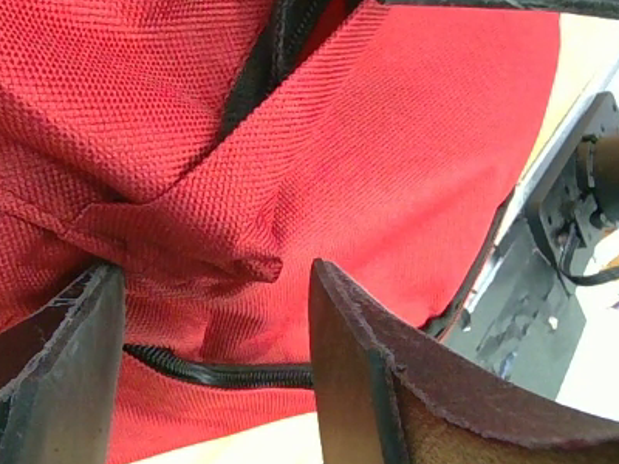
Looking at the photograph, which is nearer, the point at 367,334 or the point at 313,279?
the point at 367,334

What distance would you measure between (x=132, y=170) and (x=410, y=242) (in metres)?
0.135

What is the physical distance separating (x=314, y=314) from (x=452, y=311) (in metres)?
0.196

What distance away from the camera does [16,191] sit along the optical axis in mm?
114

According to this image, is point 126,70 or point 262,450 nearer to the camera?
point 126,70

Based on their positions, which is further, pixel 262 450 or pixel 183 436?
pixel 262 450

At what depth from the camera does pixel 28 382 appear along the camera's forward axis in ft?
0.253

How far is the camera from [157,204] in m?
0.123

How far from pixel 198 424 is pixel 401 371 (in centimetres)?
11.9

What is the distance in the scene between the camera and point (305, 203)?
6.82 inches

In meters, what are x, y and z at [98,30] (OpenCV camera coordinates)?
(-0.038, -0.036, 0.114)

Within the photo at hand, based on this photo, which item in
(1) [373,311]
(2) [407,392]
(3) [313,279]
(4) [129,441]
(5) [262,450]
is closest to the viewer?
(2) [407,392]

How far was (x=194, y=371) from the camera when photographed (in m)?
0.173

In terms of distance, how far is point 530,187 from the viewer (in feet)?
1.474

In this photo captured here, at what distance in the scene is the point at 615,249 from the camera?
0.546 meters

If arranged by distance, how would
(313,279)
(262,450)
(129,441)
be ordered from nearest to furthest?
1. (313,279)
2. (129,441)
3. (262,450)

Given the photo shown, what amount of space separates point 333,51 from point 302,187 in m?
0.042

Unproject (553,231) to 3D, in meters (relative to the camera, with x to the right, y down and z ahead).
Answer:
(0.152, -0.001, 0.447)

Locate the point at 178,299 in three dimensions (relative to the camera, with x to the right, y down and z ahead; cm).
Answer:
(-3.1, 1.6, 15.6)

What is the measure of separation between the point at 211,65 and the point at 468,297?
10.40 inches

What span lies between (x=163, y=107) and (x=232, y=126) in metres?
0.018

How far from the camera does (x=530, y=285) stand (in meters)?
0.427

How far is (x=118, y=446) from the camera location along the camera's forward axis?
0.596ft
